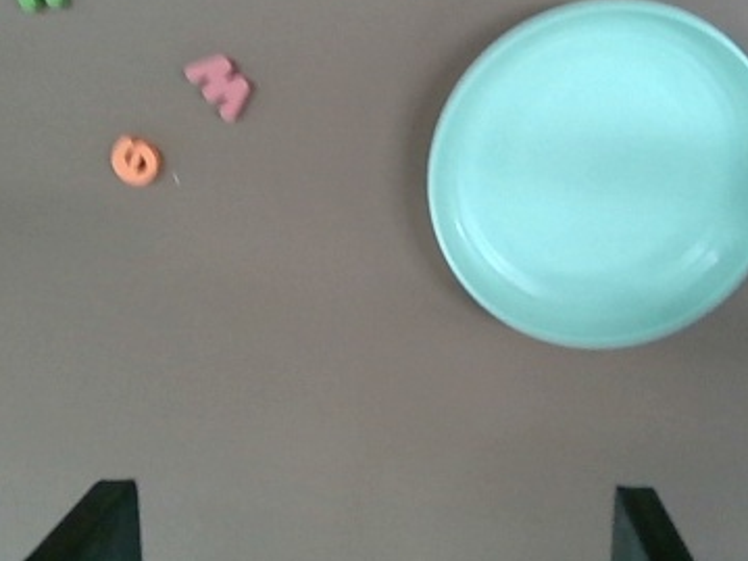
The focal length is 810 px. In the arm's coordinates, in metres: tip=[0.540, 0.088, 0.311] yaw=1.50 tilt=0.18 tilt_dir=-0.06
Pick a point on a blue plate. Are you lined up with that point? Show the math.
Blue plate: pixel (609, 165)
Spot straight below the gripper: (409, 153)
Gap right in the picture ≈ 0.115 m
Gap up in the picture ≈ -0.008 m
Picture right, in the arm's axes = (cos(yaw), sin(yaw)) = (cos(1.50), sin(1.50)) = (0.071, 0.997)
Picture up, in the arm's axes = (-sin(yaw), cos(yaw)) = (-0.997, 0.071)
Move = gap right × picture right + gap up × picture up = 0.115 × (0.071, 0.997) + (-0.008) × (-0.997, 0.071) = (0.016, 0.114) m
Target = tip + move = (0.540, 0.088) + (0.016, 0.114) = (0.556, 0.202) m
Distance to move = √(0.016² + 0.114²) = 0.115 m
Lined up (within 0.02 m)? 0.115 ≥ 0.02, so no
